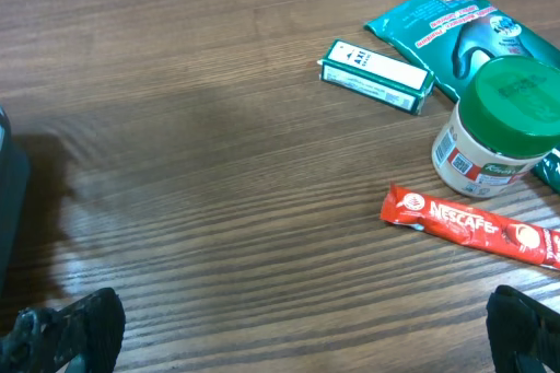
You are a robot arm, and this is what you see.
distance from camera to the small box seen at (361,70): 300 millimeters.
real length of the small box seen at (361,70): 91 millimeters.
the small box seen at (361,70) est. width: 37 millimeters.
